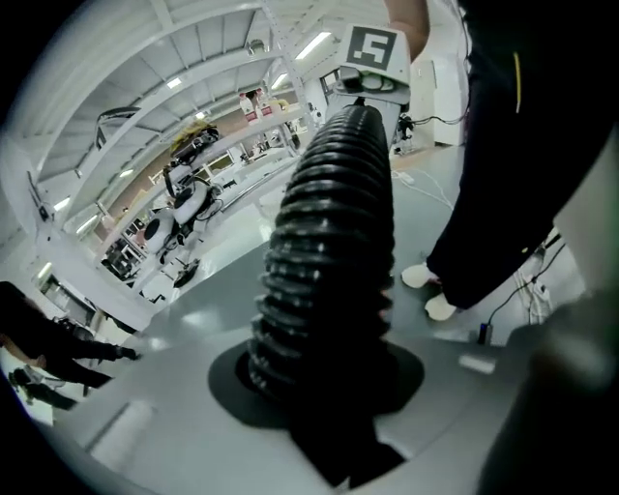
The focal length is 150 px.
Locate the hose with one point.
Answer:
[334,232]

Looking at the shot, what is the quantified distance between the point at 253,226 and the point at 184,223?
775mm

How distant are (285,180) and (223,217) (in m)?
0.476

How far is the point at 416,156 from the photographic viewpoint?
5.356ft

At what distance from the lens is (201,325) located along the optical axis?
70.6cm

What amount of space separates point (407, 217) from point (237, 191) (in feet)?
4.095

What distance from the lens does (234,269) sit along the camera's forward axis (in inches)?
37.86

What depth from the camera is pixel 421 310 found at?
0.495 metres

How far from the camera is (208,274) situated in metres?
1.161

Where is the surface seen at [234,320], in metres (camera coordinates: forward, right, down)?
(0.689, -0.427, 0.402)

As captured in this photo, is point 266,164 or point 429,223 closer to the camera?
point 429,223

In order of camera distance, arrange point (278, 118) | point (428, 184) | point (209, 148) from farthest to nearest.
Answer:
point (428, 184), point (278, 118), point (209, 148)

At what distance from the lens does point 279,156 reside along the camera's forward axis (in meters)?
1.360

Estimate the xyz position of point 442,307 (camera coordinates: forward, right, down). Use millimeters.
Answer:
(449, 525, 249)

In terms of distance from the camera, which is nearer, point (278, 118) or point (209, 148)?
point (209, 148)

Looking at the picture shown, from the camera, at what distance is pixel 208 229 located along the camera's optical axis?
32.35 inches

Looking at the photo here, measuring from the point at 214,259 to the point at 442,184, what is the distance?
2258 millimetres

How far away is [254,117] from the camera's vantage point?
67.4 cm
